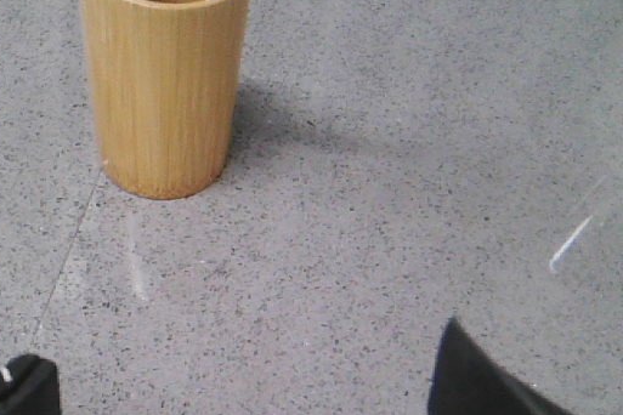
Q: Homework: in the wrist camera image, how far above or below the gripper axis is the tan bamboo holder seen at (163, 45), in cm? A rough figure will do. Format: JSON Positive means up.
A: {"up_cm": 5}
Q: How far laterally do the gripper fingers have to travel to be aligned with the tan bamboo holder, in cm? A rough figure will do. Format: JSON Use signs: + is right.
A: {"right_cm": -3}
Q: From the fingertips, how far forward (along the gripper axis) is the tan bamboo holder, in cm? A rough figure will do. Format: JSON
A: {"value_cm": 18}
